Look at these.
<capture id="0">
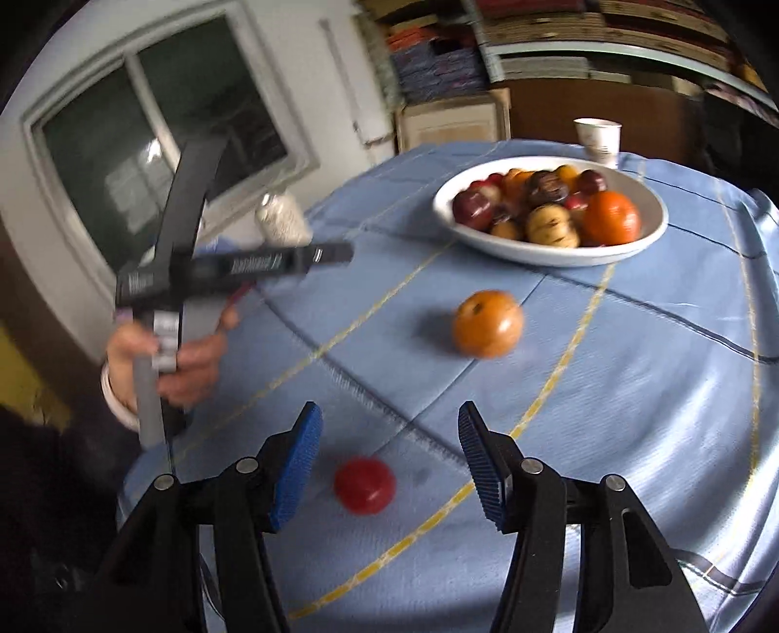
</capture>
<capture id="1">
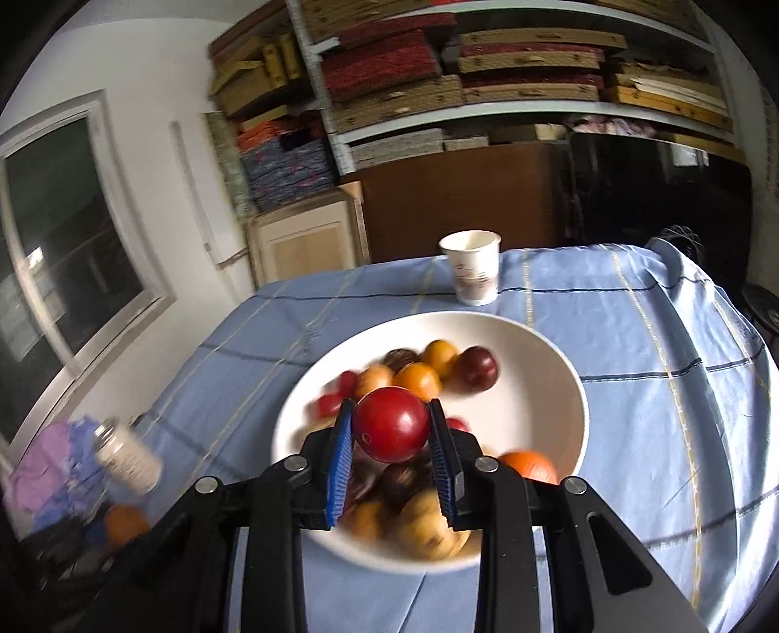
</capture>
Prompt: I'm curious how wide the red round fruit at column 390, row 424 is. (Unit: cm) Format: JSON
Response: {"value_cm": 3}

